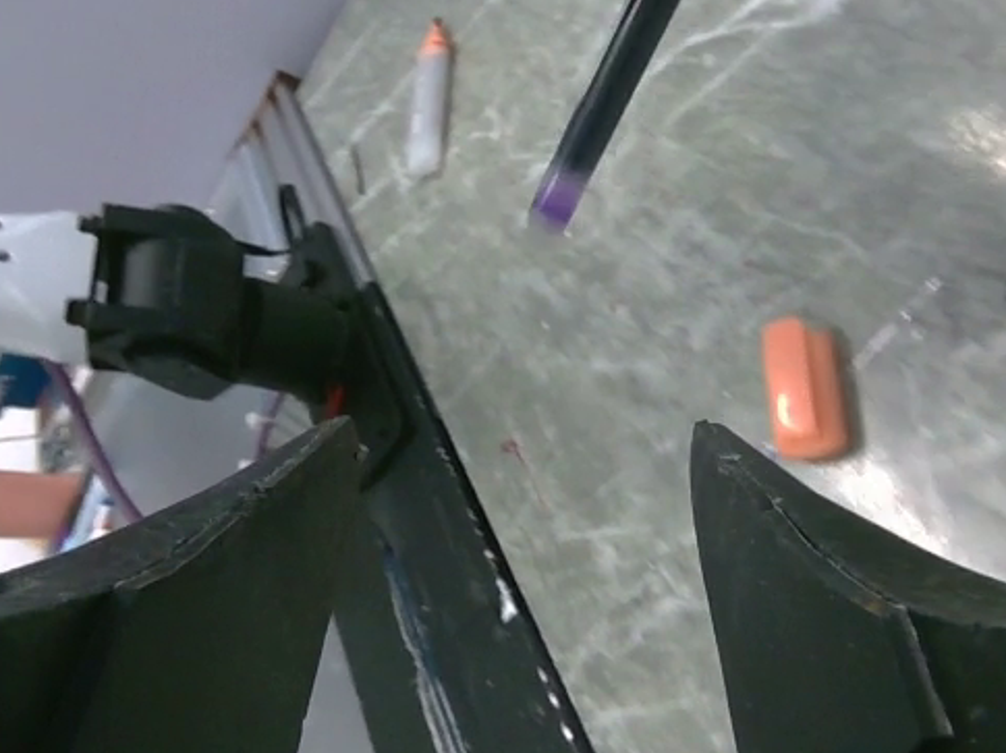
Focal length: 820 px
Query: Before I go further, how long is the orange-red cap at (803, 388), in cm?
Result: 4.6
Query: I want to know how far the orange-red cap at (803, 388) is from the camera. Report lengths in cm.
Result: 26.2
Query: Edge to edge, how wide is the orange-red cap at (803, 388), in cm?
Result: 2.4
